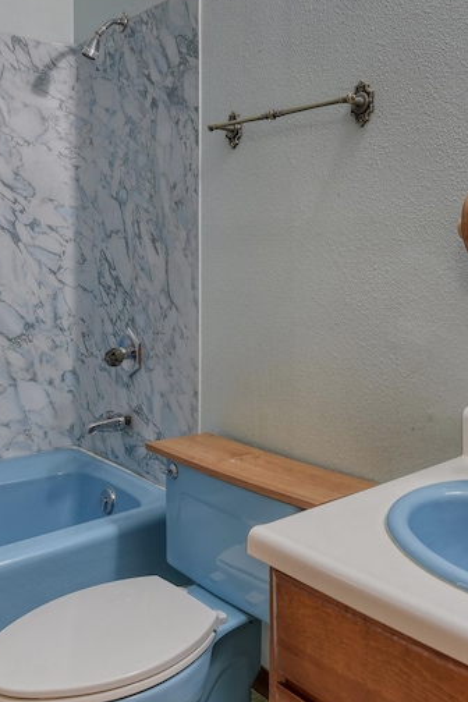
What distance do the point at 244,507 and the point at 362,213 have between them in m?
0.71

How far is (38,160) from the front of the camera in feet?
8.63

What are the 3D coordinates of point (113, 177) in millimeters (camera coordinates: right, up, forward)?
(-428, 621, 2499)

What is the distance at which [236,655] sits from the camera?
1.78m

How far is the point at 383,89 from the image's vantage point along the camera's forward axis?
1458 mm

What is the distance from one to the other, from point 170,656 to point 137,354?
113cm

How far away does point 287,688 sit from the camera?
1.07m

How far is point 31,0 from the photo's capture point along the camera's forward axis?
252 cm

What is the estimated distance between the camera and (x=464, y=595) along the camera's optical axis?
84cm

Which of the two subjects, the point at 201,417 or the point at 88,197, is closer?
the point at 201,417

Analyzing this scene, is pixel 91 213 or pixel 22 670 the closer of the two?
pixel 22 670

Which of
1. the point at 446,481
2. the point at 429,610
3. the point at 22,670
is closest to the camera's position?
the point at 429,610

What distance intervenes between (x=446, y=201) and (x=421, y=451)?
0.51 m

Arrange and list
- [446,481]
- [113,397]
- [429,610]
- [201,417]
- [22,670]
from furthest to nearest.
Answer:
1. [113,397]
2. [201,417]
3. [22,670]
4. [446,481]
5. [429,610]

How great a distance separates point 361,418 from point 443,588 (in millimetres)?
756

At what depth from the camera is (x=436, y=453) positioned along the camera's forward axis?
56.7 inches

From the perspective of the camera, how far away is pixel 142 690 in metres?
1.43

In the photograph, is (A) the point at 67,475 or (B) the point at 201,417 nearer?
(B) the point at 201,417

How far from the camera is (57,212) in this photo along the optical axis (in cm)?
271

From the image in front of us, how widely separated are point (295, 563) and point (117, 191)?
1.78 metres

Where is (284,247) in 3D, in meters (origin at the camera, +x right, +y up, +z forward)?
(0.13, 0.26, 1.77)

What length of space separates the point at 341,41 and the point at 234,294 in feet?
2.41

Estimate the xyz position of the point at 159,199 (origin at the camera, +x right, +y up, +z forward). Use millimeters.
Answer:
(-238, 487, 2248)
